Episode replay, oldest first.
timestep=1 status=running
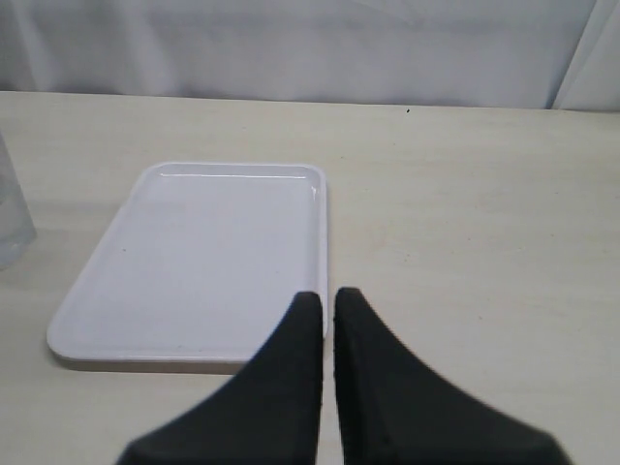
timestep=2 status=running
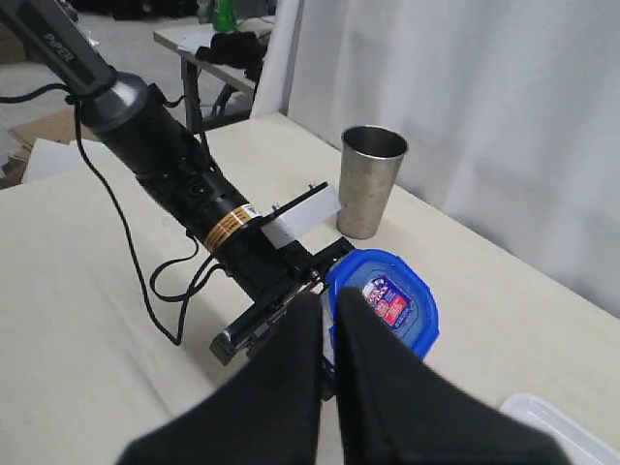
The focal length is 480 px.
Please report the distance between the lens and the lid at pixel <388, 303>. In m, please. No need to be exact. 0.34
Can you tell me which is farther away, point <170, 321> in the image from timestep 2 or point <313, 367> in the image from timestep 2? point <170, 321> in the image from timestep 2
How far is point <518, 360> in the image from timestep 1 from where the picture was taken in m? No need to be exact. 0.35
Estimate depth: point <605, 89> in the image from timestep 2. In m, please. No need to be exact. 0.55
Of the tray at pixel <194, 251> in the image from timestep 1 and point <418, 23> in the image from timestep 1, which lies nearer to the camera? tray at pixel <194, 251> in the image from timestep 1
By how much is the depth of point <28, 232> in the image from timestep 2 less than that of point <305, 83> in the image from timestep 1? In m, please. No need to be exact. 0.12
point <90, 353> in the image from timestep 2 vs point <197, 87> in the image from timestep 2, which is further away point <197, 87> in the image from timestep 2
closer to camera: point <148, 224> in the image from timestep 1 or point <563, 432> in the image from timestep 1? point <563, 432> in the image from timestep 1
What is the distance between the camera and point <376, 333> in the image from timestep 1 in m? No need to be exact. 0.09
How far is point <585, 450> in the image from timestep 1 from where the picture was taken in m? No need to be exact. 0.29
